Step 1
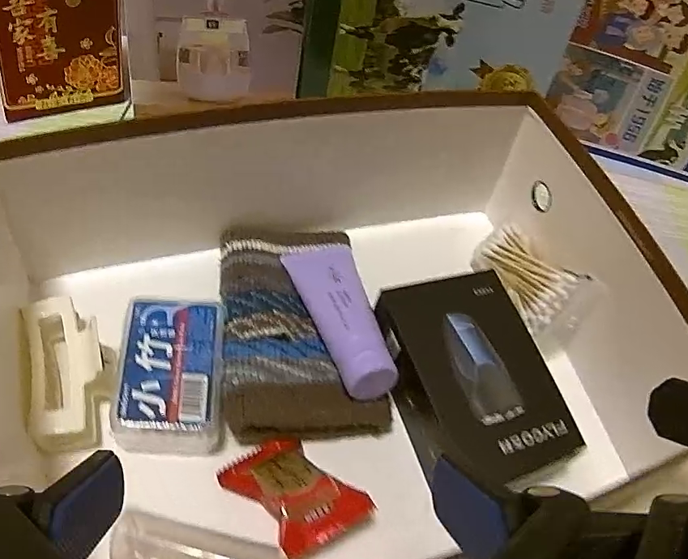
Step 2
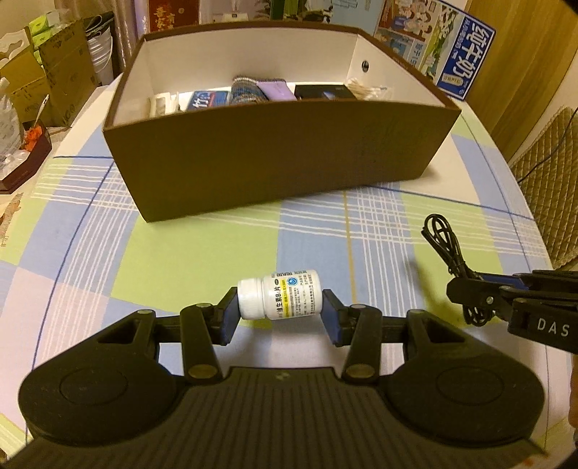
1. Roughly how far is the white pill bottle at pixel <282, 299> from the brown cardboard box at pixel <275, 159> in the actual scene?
Around 13.1 cm.
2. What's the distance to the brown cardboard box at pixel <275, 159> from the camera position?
Around 22.8 cm.
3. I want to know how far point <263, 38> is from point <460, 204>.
Around 37.6 cm.
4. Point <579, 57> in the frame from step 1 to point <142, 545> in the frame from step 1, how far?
Around 49.8 cm.
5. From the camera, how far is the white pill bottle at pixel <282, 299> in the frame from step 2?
Around 14.1 cm.
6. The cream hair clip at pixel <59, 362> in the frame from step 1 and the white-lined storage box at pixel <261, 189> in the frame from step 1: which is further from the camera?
The white-lined storage box.
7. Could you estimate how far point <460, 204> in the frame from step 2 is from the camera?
Around 31.6 cm.
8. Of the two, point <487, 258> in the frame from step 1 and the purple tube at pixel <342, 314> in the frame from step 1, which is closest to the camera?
The purple tube at pixel <342, 314> in the frame from step 1.
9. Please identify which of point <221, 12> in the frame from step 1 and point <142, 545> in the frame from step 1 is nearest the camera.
Point <142, 545> in the frame from step 1.
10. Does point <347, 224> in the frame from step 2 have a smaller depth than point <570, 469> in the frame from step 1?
Yes.
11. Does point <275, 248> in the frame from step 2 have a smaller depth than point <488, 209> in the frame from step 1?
Yes.
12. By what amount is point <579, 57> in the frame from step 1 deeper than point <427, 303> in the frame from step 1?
Around 13.4 cm.
